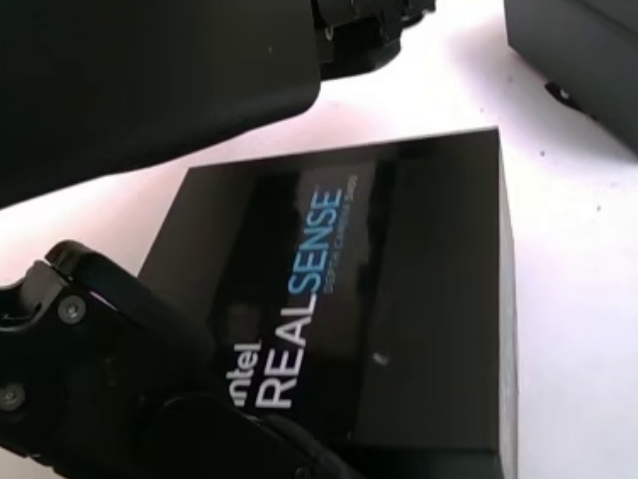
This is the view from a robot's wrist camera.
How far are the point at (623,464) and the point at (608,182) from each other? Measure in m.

About 0.080 m apart.

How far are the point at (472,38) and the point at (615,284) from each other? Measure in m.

About 0.106 m apart.

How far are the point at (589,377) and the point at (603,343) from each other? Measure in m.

About 0.010 m apart.

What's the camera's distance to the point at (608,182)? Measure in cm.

Looks like 19.0 cm.

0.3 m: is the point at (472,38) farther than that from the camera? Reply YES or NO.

NO

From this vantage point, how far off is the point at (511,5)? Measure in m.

It's about 0.214 m away.

